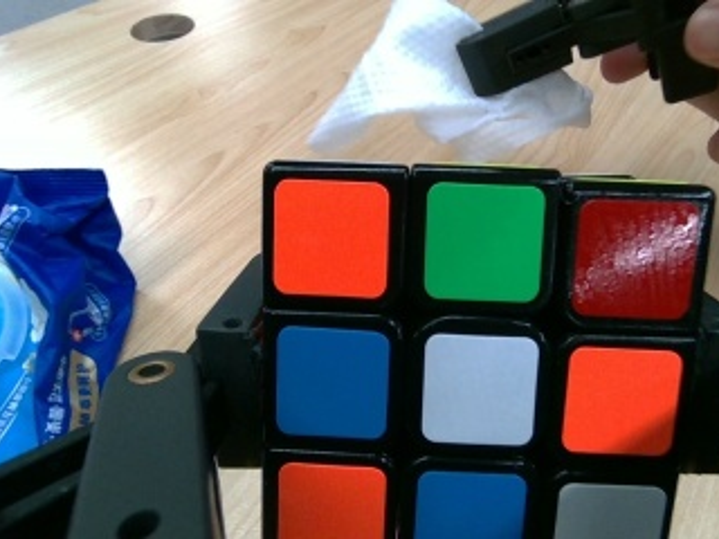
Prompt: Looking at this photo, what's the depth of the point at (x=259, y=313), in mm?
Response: Roughly 80 mm from the viewpoint.

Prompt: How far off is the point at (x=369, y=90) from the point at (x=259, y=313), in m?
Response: I'd say 0.139 m.

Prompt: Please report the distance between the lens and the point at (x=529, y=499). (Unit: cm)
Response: Somewhere near 7.0 cm.

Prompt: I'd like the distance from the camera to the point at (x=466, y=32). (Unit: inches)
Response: Its depth is about 7.3 in.

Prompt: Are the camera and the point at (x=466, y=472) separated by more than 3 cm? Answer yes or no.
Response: Yes.

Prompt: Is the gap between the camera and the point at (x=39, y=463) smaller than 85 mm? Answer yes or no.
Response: Yes.

